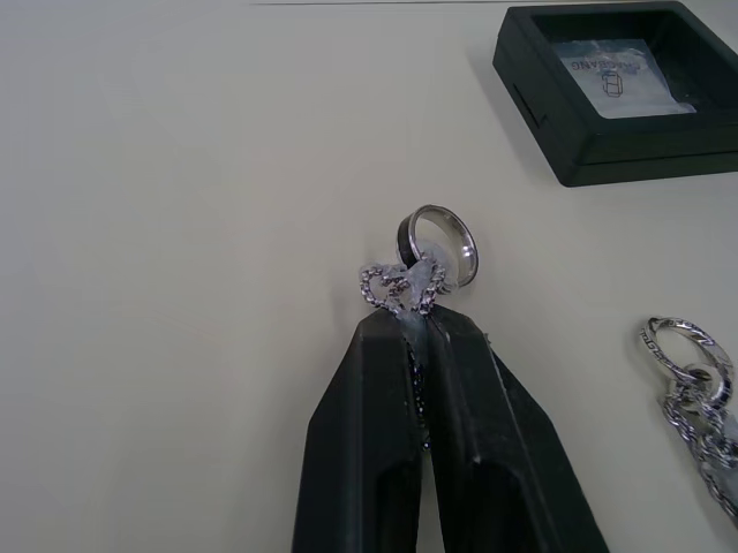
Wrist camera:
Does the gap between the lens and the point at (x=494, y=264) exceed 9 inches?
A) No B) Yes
A)
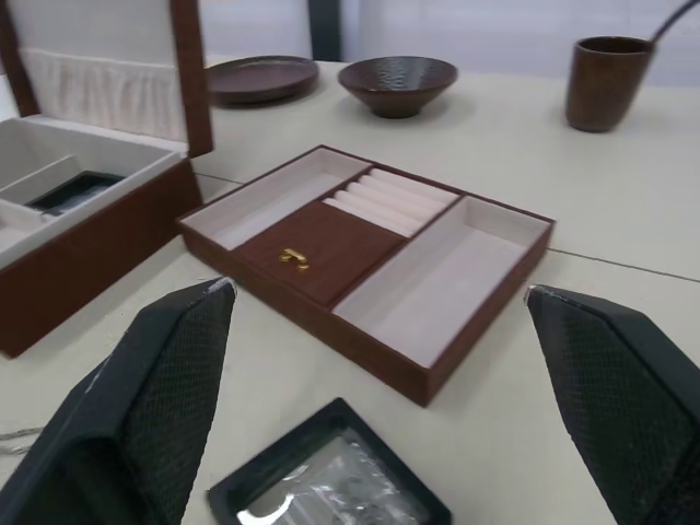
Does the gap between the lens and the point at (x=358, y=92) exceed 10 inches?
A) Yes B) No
A)
